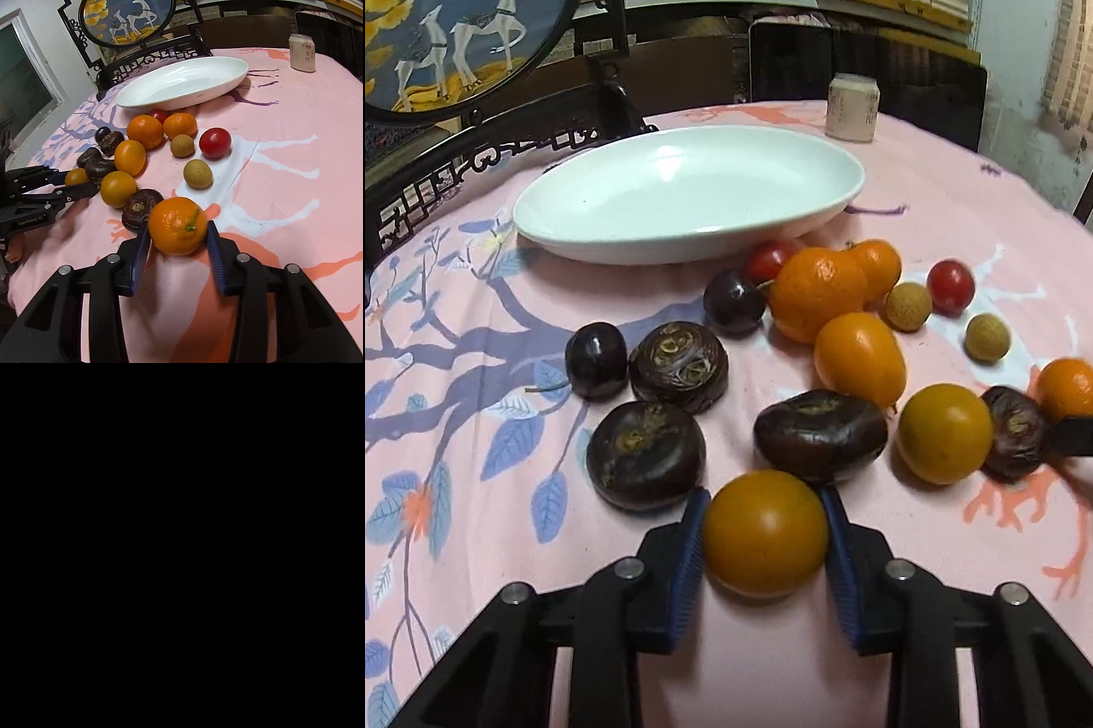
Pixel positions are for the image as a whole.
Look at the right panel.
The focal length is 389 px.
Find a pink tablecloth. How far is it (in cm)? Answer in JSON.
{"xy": [984, 205], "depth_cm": 30.3}
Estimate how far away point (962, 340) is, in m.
0.186
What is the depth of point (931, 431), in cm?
12.1
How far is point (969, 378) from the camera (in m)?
0.170
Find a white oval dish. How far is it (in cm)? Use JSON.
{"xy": [687, 193], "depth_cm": 26.9}
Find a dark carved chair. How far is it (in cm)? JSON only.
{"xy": [467, 167], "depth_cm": 27.7}
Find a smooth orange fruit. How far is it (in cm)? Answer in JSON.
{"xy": [767, 533], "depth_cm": 9.3}
